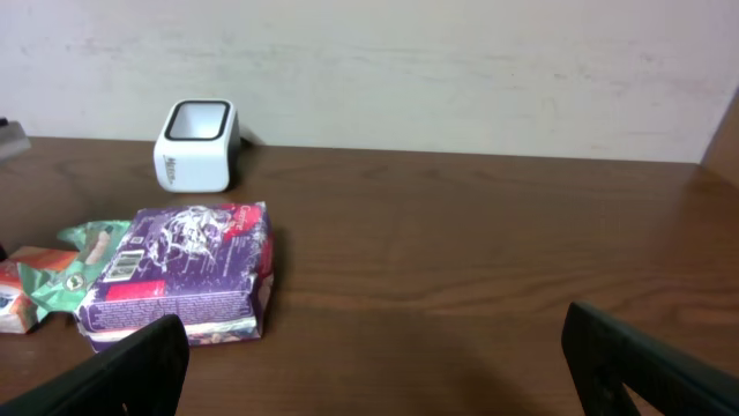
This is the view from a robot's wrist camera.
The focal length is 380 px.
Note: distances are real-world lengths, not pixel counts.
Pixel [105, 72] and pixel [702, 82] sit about 89.5 cm from each other.
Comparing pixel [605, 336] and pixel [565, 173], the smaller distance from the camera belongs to pixel [605, 336].
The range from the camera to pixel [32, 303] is 28.5 cm.
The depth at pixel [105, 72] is 56.1 cm.
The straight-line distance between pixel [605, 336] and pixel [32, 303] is 37.2 cm.
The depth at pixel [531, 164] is 58.8 cm.
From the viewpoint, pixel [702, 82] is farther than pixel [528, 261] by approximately 17.2 cm.
